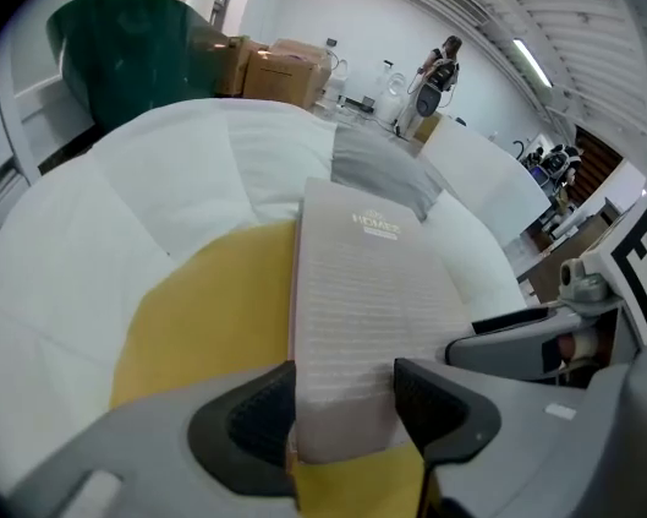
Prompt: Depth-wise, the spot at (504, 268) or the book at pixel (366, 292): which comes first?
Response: Pretty sure it's the book at pixel (366, 292).

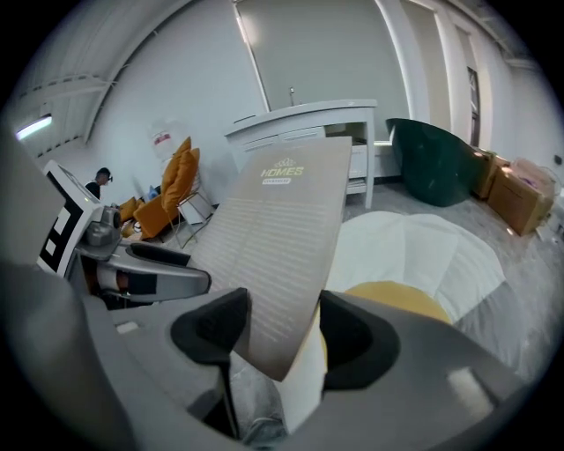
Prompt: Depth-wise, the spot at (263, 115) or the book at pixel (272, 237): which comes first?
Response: Pretty sure it's the book at pixel (272, 237).

